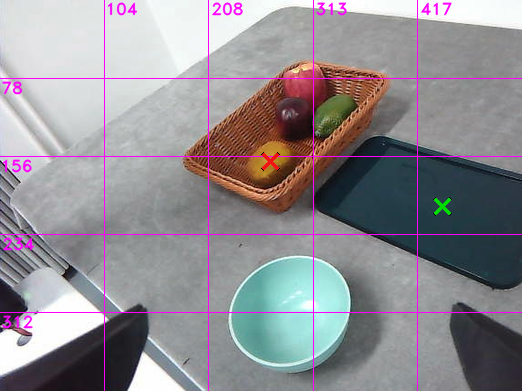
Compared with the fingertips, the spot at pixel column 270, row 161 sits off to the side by 3.9cm to the left.
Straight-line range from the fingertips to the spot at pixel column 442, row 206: 41.9cm.
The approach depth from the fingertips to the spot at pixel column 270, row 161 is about 43.7cm.
